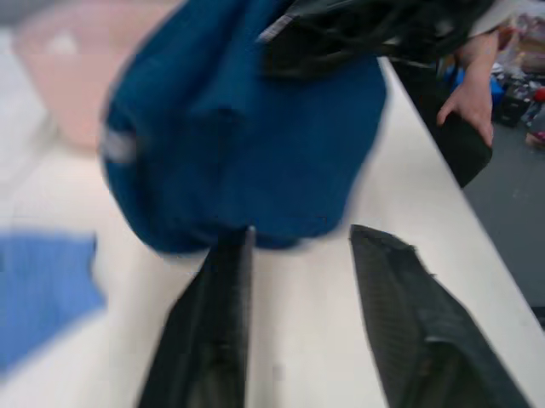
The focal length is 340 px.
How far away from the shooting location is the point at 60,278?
206 millimetres

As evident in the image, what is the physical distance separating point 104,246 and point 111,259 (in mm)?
14

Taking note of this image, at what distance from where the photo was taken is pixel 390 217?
0.27m

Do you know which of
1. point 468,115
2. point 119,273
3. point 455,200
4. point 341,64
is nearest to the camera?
point 341,64

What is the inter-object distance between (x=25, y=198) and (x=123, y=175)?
243mm

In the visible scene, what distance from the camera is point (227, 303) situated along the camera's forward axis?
0.213ft

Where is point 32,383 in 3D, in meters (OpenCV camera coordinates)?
(-0.123, 0.092, 0.168)

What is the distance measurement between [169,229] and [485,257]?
0.24 metres

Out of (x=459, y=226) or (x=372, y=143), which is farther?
(x=459, y=226)

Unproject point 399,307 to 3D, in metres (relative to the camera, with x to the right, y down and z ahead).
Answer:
(0.025, 0.020, 0.065)

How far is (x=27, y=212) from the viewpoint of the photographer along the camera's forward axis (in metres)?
0.26

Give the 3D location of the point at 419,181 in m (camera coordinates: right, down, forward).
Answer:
(0.134, -0.020, 0.306)

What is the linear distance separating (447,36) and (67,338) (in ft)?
0.78

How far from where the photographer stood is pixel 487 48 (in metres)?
0.73

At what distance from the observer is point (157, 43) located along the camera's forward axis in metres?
0.09

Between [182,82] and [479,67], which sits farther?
[479,67]

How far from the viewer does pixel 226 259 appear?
3.02 inches

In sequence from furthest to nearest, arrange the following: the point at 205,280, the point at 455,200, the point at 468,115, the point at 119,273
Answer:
the point at 468,115, the point at 455,200, the point at 119,273, the point at 205,280

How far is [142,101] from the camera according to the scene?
78 millimetres

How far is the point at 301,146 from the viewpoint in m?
0.12

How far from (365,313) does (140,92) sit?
0.08 metres
